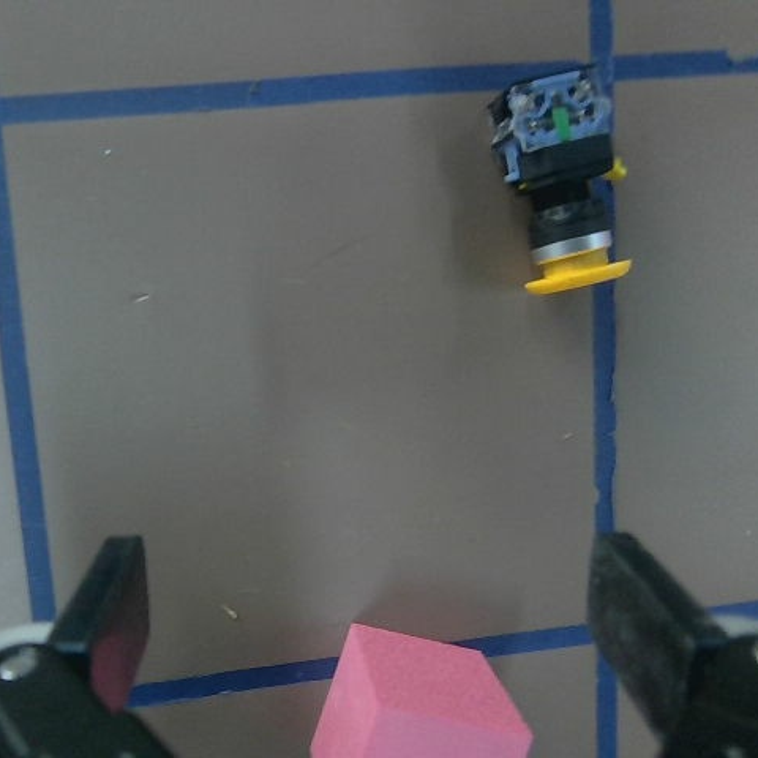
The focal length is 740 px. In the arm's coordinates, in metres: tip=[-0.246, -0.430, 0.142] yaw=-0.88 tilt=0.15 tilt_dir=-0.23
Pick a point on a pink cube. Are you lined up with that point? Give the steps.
Pink cube: at (406, 695)
Spot straight below the gripper: (305, 431)
Offset right in the image ≈ 0.031 m
Offset up in the image ≈ -0.088 m
Image right, in the arm's axes = (cos(yaw), sin(yaw)) = (cos(-0.88), sin(-0.88)) = (0.637, -0.771)
Image up, in the arm's axes = (-sin(yaw), cos(yaw)) = (0.771, 0.637)
Move = offset right × image right + offset up × image up = 0.031 × (0.637, -0.771) + (-0.088) × (0.771, 0.637) = (-0.048, -0.080) m
New position = tip + move = (-0.246, -0.430) + (-0.048, -0.080) = (-0.294, -0.510) m
Distance to move = √((-0.048)² + (-0.080)²) = 0.093 m
Lined up (within 0.02 m)? 0.093 ≥ 0.02, so no
